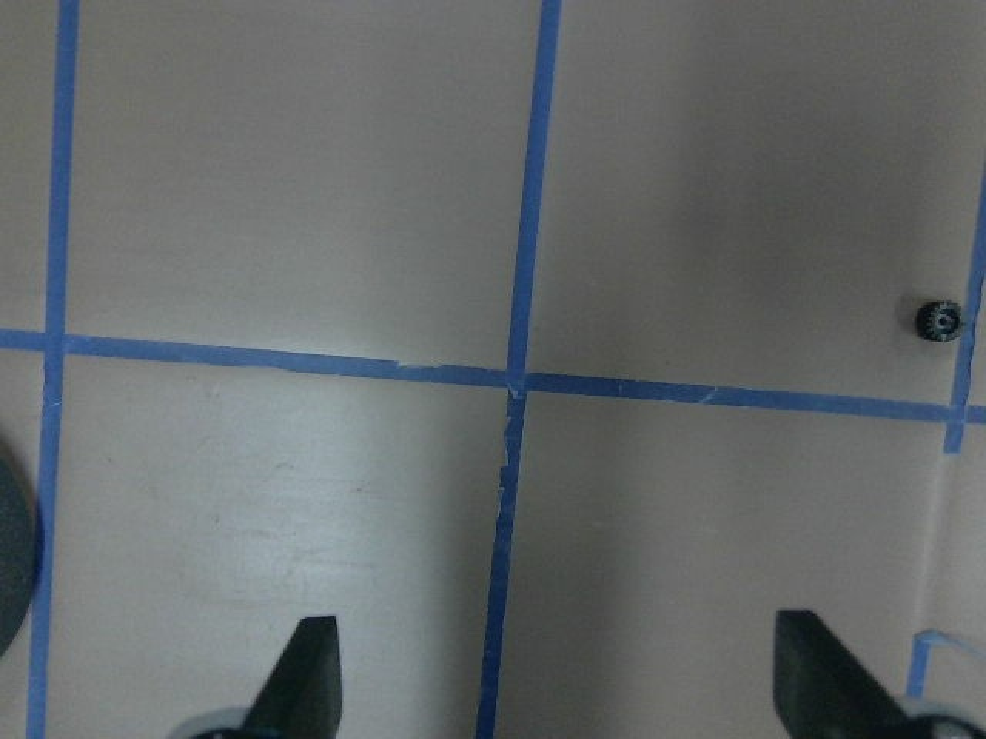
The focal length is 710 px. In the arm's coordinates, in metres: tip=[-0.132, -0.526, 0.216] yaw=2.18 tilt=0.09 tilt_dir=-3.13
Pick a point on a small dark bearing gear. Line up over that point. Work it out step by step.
Small dark bearing gear: at (940, 316)
Where the gripper would land: (503, 463)
Gap right in the image ≈ 0.232 m
Gap up in the image ≈ 0.074 m
Image right, in the arm's axes = (cos(yaw), sin(yaw)) = (cos(2.18), sin(2.18)) = (-0.572, 0.820)
Image up, in the arm's axes = (-sin(yaw), cos(yaw)) = (-0.820, -0.572)
Move = gap right · image right + gap up · image up = 0.232 · (-0.572, 0.820) + 0.074 · (-0.820, -0.572) = (-0.193, 0.148) m
Goal = tip + move = (-0.132, -0.526) + (-0.193, 0.148) = (-0.325, -0.378) m
Distance to move = √((-0.193)² + 0.148²) = 0.243 m
Already lined up (within 0.02 m)? 0.243 ≥ 0.02, so no
